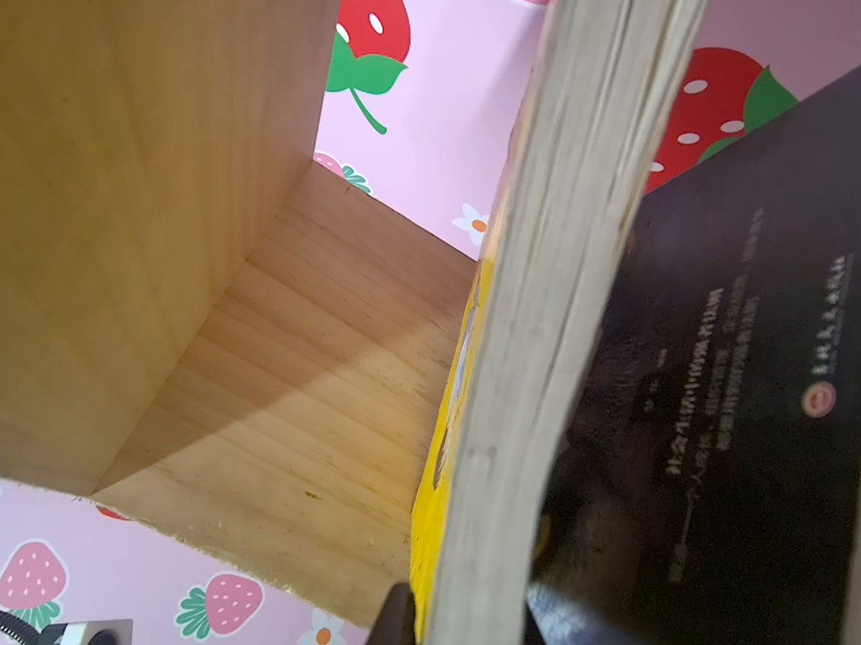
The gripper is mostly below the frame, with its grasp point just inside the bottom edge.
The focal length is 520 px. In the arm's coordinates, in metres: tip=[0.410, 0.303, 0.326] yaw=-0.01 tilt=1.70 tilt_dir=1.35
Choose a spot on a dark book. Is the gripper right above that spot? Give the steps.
Dark book: pixel (740, 430)
Where the gripper would land: (449, 613)
Offset right in the image ≈ 0.053 m
Offset up in the image ≈ 0.024 m
Image right, in the arm's axes = (cos(yaw), sin(yaw)) = (cos(-0.01), sin(-0.01)) = (1.000, -0.010)
Image up, in the arm's axes = (-sin(yaw), cos(yaw)) = (0.010, 1.000)
Move = offset right * image right + offset up * image up = 0.053 * (1.000, -0.010) + 0.024 * (0.010, 1.000) = (0.053, 0.023) m
Target = tip + move = (0.410, 0.303) + (0.053, 0.023) = (0.463, 0.326) m
Length of the move = sqrt(0.053^2 + 0.023^2) = 0.058 m
Lined up (within 0.02 m)? 0.058 >= 0.02, so no
